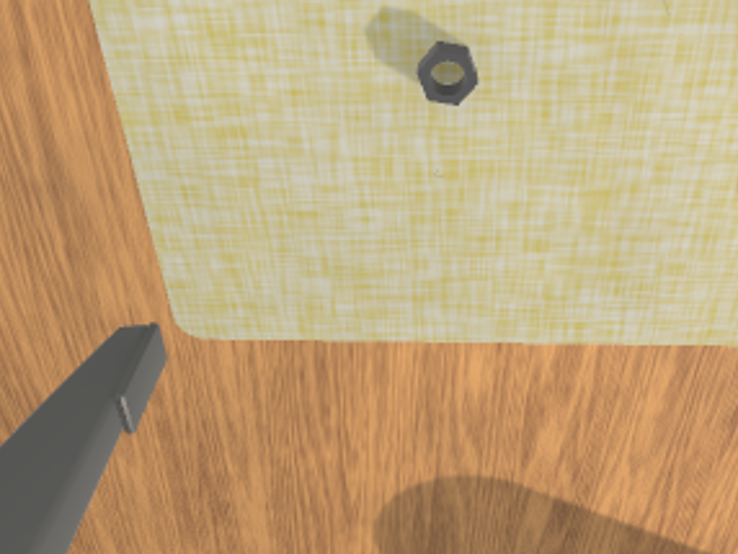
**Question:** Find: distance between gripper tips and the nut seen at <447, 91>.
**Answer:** 11.5 centimetres

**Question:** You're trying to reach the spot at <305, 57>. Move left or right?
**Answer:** Left

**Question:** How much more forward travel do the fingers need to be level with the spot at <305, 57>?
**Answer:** 12.1 centimetres

